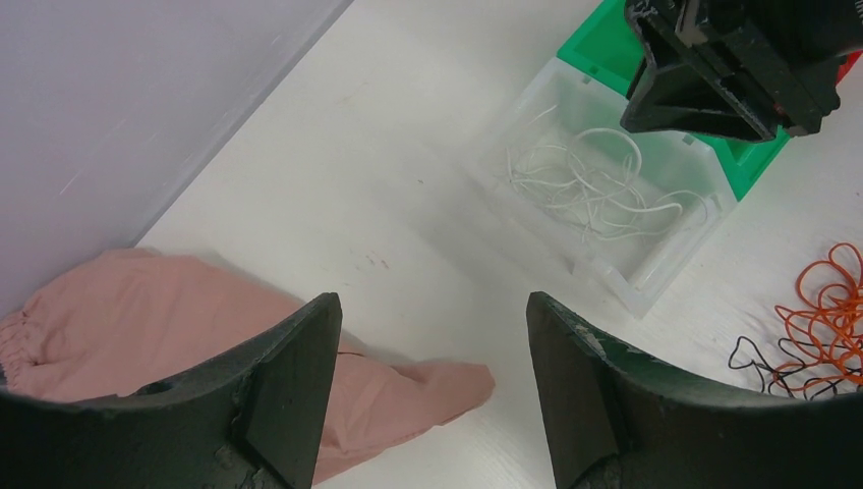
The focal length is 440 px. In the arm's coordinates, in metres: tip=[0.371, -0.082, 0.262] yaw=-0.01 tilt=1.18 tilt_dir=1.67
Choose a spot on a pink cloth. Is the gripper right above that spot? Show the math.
Pink cloth: pixel (138, 315)
Where the gripper would land: (513, 345)
Offset right in the image: about -0.351 m
Offset up in the image: about 0.033 m
Image right, in the arm's axes = (cos(yaw), sin(yaw)) = (cos(-0.01), sin(-0.01)) = (1.000, -0.010)
Image up, in the arm's axes = (-sin(yaw), cos(yaw)) = (0.010, 1.000)
Move = offset right * image right + offset up * image up = -0.351 * (1.000, -0.010) + 0.033 * (0.010, 1.000) = (-0.351, 0.037) m
Goal = tip + move = (0.371, -0.082) + (-0.351, 0.037) = (0.020, -0.045) m
Length of the move = sqrt((-0.351)^2 + 0.037^2) = 0.353 m
Lined up (within 0.02 m)? 0.353 >= 0.02, so no
